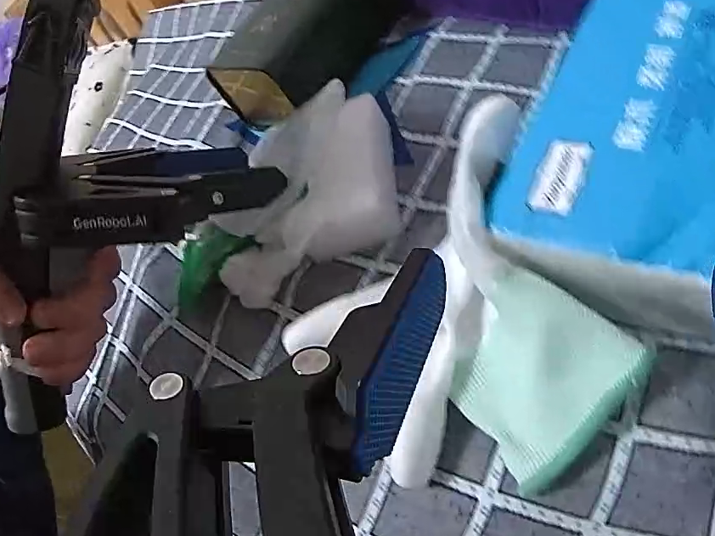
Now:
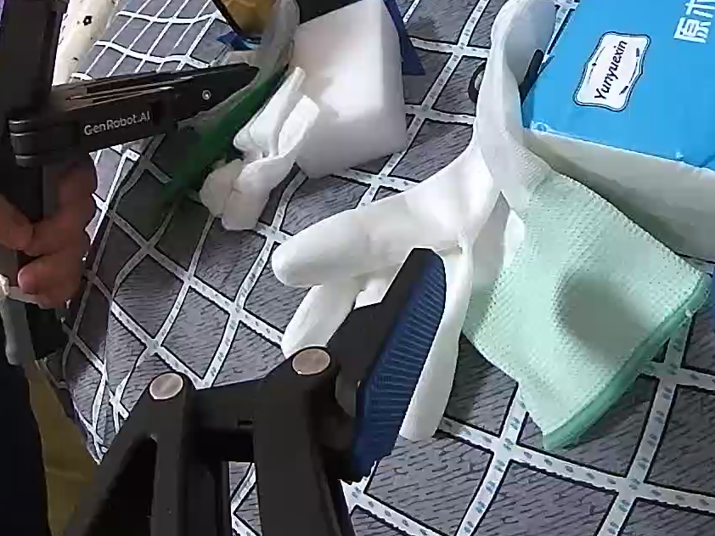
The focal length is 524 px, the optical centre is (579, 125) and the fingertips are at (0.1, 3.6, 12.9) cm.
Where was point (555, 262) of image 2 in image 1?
[523, 339]
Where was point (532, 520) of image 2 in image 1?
out of view
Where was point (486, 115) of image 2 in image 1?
[455, 219]
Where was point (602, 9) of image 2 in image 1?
[554, 117]
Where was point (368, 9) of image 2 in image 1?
[359, 108]
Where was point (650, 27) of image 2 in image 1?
[592, 135]
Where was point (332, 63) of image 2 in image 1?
[329, 158]
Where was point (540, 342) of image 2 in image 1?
[514, 406]
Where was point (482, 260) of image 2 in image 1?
[464, 336]
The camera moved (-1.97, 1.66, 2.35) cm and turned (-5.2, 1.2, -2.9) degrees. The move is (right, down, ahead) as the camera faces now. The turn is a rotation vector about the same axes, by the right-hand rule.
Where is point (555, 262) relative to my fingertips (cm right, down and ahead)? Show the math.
Match in image 1: (523, 339)
Lens distortion: too large to triangulate
Depth ≈ 15.0 cm
Right of the camera = (x − centre x) × depth / focal length = (555 − 579) × 15.0 / 524 = -0.7 cm
Down from the camera = (y − centre y) × depth / focal length = (262 − 125) × 15.0 / 524 = 3.9 cm
Offset = (right, down, depth) − fingertips = (-0.7, 3.9, 15.0) − (0.1, 3.6, 12.9) = (-0.8, 0.3, 2.1) cm
If I closed now, would that point be between the fingertips? no
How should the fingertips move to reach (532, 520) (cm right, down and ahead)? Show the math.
Match in image 1: out of view, so can't triangulate
Depth ≈ 12.3 cm
Right of the camera ≈ -1.4 cm
Down from the camera ≈ 11.8 cm
Offset = (right, down, depth) − fingertips = (-1.4, 11.8, 12.3) − (0.1, 3.6, 12.9) = (-1.5, 8.2, -0.6) cm
If I closed now, would that point be between the fingertips? no
